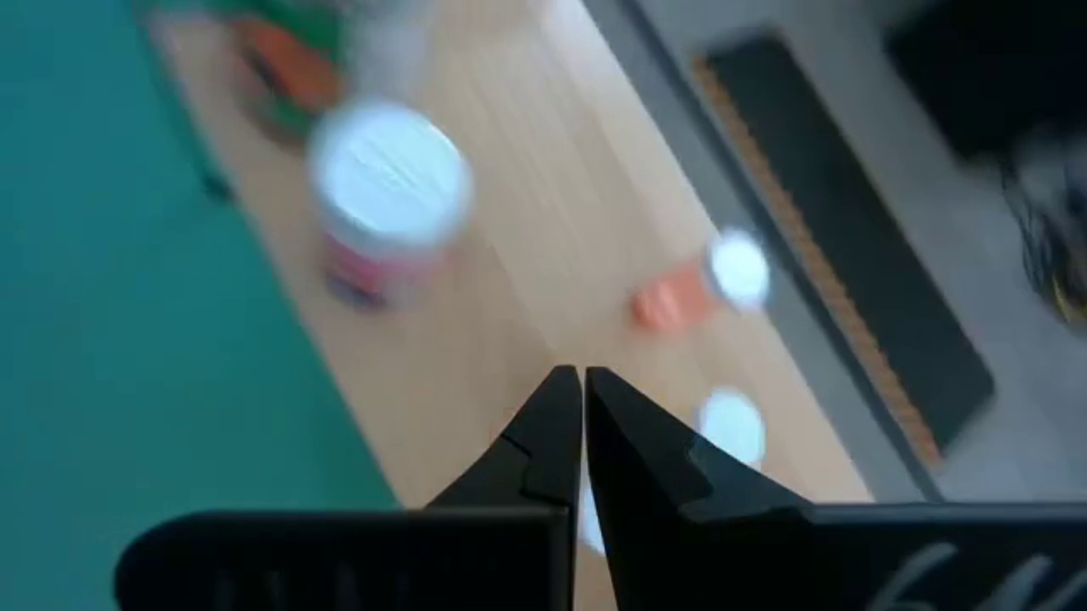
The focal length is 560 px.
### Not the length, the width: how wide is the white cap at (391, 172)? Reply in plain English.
The real width of the white cap at (391, 172) is roughly 4.0 cm.

